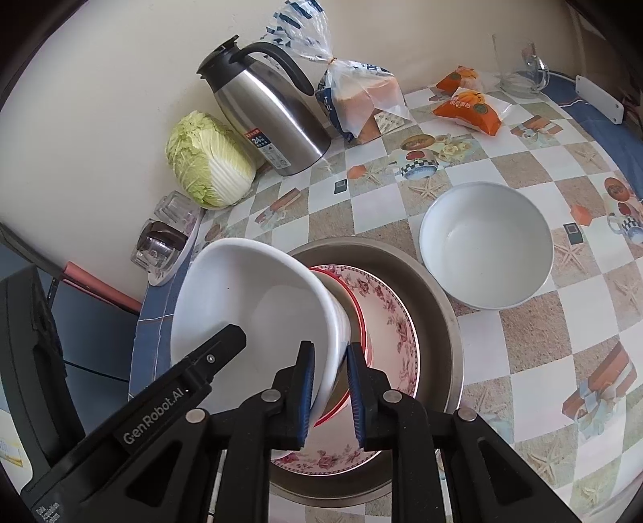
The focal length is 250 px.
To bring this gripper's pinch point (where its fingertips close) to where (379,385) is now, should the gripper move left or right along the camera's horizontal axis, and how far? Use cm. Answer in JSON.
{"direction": "right", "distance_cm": 1.8}

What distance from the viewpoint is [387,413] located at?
0.229 feet

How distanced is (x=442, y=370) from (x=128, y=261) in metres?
1.284

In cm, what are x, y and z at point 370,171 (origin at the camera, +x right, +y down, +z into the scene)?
(6.3, -15.9, 32.1)

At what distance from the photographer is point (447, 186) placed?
252 mm

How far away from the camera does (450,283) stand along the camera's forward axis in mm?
183

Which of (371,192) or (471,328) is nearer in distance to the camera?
(471,328)

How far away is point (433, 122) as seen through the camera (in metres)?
0.303

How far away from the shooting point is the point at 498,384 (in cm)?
15.6

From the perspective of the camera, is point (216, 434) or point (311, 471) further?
point (311, 471)

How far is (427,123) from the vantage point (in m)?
0.308

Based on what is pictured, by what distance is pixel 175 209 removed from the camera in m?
0.539

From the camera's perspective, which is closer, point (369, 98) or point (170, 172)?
point (369, 98)

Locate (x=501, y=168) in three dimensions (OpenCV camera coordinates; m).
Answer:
(0.214, -0.140, 0.220)

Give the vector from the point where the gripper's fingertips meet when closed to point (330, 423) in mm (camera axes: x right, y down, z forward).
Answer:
(2, 78, 51)

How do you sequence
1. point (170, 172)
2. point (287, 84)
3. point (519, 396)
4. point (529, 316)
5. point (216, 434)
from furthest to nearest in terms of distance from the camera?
point (170, 172), point (287, 84), point (529, 316), point (519, 396), point (216, 434)

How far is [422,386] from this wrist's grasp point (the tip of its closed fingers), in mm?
70

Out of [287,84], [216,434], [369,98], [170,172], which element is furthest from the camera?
[170,172]

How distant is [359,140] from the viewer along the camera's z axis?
347 mm

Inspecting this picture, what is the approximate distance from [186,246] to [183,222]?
0.107 meters

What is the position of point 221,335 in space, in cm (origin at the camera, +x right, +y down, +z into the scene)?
(-6.5, 3.2, 14.0)

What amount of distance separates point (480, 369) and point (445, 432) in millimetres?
145

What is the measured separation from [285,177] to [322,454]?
44.1 cm

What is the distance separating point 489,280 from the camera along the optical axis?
188 mm

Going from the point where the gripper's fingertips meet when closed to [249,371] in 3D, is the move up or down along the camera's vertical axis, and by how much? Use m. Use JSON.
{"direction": "down", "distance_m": 0.024}

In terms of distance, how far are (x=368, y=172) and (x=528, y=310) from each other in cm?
26.8

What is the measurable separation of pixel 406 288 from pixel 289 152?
32.8cm
